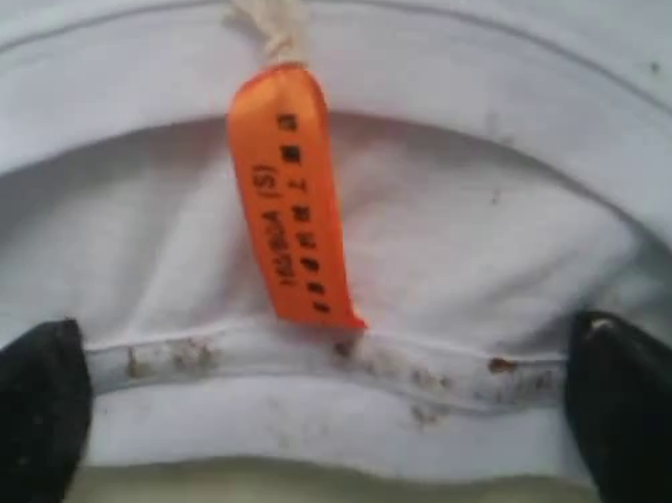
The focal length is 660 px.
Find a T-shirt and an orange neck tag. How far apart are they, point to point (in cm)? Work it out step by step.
T-shirt: pixel (530, 66), depth ≈ 9.7 cm
Orange neck tag: pixel (277, 114), depth ≈ 8.3 cm
Offset in the image plane ≈ 3.7 cm
Depth offset = 9.7 - 8.3 = 1.4 cm
Total distance = √(offset in the image plane² + depth offset²) = √(3.7² + 1.4²) = 4.0 cm
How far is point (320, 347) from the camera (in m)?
0.109
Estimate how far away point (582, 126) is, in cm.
9.9
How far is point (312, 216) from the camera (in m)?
0.089
